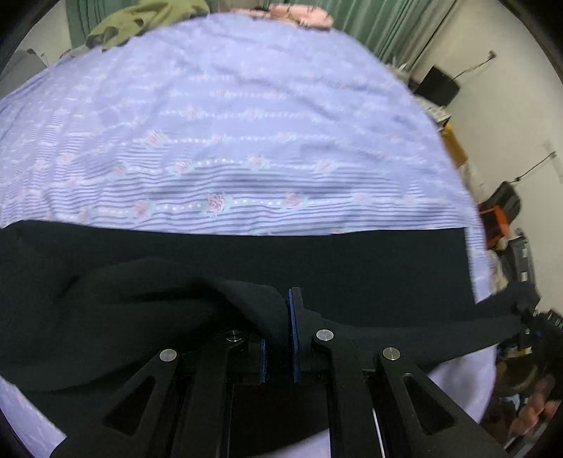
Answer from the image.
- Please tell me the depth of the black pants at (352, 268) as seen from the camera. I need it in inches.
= 8.6
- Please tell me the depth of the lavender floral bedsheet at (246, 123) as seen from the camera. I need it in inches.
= 10.2
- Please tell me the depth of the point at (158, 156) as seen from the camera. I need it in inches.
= 8.6
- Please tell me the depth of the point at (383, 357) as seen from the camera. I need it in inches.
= 2.5
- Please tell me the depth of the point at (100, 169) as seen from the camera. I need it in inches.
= 7.7
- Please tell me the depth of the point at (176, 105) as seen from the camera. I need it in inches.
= 9.8
